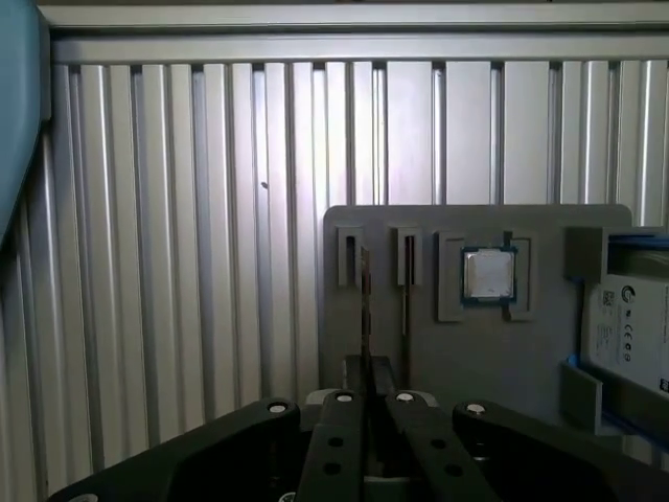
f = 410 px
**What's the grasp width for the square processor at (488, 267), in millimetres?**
approximately 33 millimetres

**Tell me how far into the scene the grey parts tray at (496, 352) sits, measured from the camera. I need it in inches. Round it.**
approximately 11 inches

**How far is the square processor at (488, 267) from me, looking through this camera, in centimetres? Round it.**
approximately 26 centimetres

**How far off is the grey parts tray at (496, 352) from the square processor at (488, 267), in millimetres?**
approximately 61 millimetres

